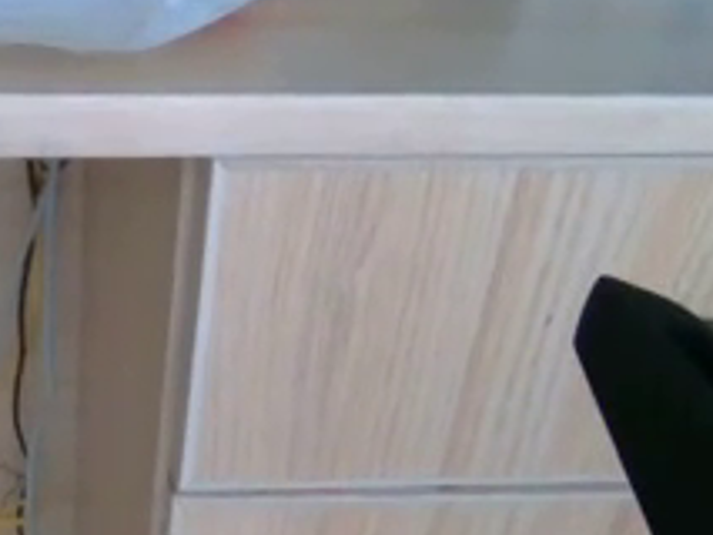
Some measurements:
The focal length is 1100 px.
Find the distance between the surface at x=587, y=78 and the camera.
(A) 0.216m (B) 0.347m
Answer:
(B) 0.347m
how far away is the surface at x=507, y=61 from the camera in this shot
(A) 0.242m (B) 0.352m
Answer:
(B) 0.352m
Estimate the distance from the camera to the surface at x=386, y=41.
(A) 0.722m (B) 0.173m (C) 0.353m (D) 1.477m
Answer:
(C) 0.353m
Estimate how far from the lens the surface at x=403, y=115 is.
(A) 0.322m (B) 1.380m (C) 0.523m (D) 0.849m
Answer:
(A) 0.322m
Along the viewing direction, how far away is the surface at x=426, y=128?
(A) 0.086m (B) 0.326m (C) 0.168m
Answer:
(B) 0.326m
